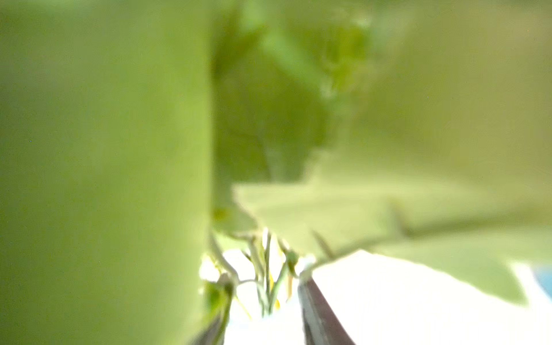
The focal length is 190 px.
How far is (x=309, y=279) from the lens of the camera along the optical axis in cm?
9.3

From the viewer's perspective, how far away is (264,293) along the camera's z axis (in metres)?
0.113

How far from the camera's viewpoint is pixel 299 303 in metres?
0.068

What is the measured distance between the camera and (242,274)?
0.333ft

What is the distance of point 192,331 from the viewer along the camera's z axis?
0.204 ft

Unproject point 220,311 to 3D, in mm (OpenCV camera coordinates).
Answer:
(-16, 48, 70)

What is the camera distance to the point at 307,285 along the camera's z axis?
0.066 metres

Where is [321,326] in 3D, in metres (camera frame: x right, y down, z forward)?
(0.020, 0.050, 0.067)

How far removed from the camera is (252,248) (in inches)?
3.88

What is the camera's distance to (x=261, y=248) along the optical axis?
0.098 m

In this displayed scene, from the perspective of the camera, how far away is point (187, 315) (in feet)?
0.279
